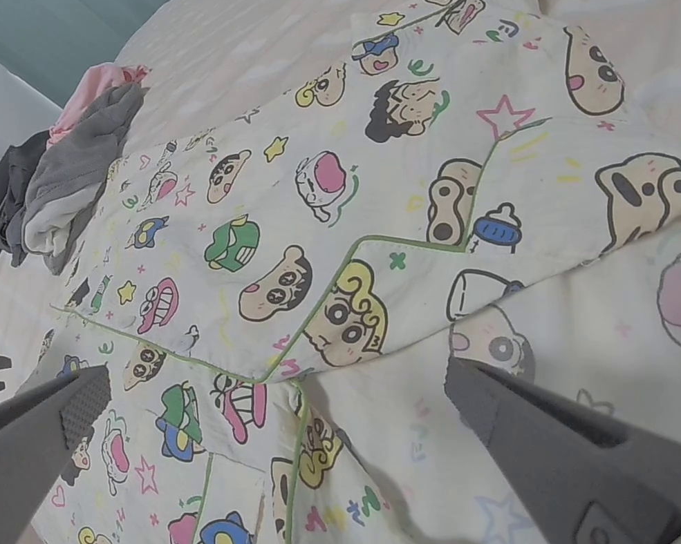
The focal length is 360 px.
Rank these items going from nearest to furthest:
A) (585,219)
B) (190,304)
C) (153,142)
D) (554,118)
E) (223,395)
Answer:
(585,219) → (554,118) → (223,395) → (190,304) → (153,142)

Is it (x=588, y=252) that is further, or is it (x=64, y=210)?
(x=64, y=210)

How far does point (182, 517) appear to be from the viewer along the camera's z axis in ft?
0.598

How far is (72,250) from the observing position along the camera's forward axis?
0.439 m

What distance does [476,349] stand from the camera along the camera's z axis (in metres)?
0.151

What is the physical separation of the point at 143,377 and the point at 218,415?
89 mm

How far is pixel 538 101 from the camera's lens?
0.149m

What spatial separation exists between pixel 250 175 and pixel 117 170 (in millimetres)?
285

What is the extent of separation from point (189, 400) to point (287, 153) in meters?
0.183

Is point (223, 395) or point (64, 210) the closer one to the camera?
point (223, 395)

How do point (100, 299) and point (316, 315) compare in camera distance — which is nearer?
point (316, 315)

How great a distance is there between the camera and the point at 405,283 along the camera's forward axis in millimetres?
158

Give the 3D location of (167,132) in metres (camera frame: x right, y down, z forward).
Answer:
(-0.222, -0.177, 0.402)

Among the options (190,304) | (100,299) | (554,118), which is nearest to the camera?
(554,118)

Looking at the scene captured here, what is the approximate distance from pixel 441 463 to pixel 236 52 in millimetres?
460

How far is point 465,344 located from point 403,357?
0.092ft

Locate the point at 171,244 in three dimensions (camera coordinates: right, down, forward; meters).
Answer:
(-0.141, -0.019, 0.279)

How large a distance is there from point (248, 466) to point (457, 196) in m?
0.166

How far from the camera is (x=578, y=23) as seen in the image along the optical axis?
0.534ft

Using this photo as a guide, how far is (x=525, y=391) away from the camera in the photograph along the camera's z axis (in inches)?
3.19

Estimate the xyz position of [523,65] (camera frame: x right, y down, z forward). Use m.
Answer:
(0.096, -0.096, 0.153)

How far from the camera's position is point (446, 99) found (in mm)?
162

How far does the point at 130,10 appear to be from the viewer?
4.078 feet
